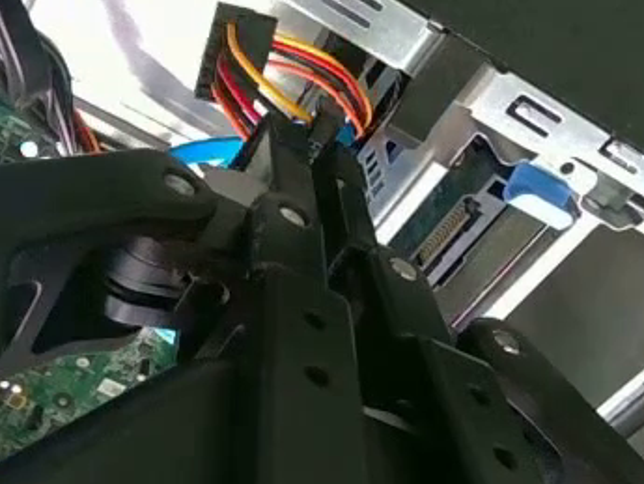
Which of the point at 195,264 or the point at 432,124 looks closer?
the point at 195,264

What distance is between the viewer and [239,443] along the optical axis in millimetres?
74

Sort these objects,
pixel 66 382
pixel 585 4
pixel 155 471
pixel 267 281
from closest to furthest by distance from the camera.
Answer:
pixel 155 471
pixel 267 281
pixel 585 4
pixel 66 382

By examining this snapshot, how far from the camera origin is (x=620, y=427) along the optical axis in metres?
0.216

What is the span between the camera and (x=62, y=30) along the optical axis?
31.1cm

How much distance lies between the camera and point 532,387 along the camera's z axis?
115mm

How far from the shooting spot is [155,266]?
10.6 centimetres

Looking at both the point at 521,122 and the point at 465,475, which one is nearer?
the point at 465,475

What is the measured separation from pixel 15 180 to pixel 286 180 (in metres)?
0.052

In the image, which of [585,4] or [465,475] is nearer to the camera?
[465,475]

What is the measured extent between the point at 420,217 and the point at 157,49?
171mm

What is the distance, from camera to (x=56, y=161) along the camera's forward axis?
98 mm

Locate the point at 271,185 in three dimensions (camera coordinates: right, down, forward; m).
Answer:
(-0.009, -0.010, 0.127)

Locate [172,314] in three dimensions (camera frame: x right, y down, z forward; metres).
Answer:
(-0.022, 0.011, 0.108)

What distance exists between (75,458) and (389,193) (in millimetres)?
152

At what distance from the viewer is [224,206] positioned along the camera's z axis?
0.116 meters

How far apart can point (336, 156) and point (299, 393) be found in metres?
0.083

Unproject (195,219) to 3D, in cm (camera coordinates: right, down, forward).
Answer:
(-1.8, -0.3, 10.6)

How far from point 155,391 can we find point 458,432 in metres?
0.035

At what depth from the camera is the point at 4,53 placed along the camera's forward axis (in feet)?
0.635

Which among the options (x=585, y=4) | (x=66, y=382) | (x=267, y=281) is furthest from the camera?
(x=66, y=382)

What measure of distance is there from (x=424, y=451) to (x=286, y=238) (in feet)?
0.121

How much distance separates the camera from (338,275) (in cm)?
13.6
